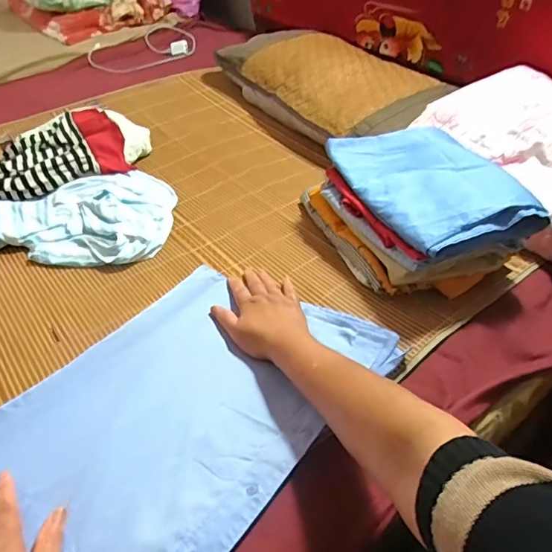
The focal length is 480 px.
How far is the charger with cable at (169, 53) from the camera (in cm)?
142.7
